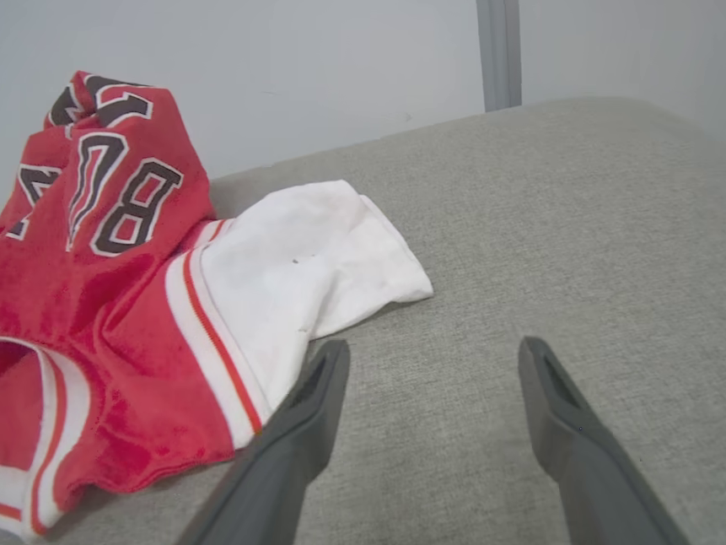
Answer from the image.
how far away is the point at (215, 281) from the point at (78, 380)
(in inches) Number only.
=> 2.5
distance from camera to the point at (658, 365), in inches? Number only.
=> 5.8
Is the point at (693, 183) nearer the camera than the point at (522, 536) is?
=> No.
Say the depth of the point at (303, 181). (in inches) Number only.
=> 12.7
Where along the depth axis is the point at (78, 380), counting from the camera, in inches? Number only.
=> 7.0
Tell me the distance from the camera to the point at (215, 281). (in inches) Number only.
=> 7.6
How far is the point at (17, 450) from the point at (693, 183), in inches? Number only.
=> 14.2
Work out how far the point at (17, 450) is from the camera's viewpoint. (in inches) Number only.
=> 7.0
